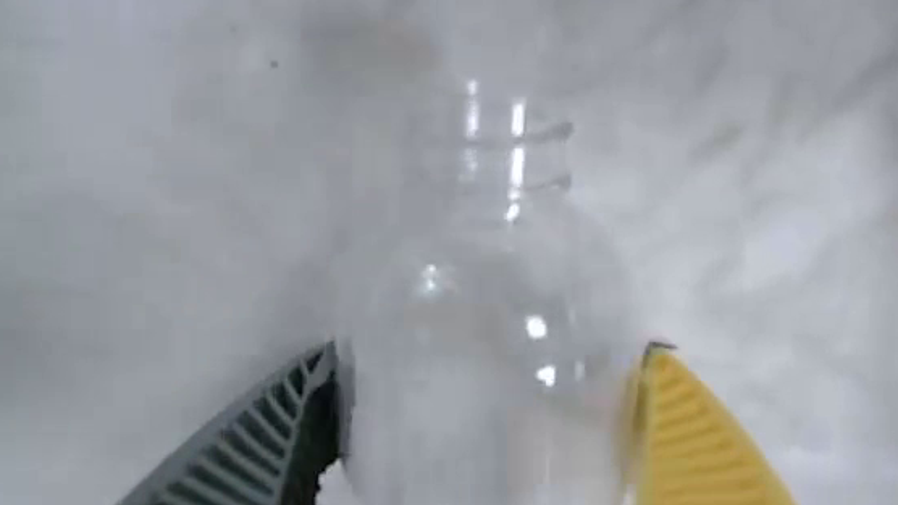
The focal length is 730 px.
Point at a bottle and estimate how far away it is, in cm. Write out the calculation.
Location: (488, 344)
Endpoints: (341, 360), (635, 360)
Size in the image = 635 - 341 = 294 px
Real size ~ 4.9 cm
Distance from the camera = focal length * real size / size in the image = 730 * 4.9 / 294 = 12.2 cm
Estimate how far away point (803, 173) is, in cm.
11.8
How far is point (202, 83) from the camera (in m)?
0.12
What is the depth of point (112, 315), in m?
0.13
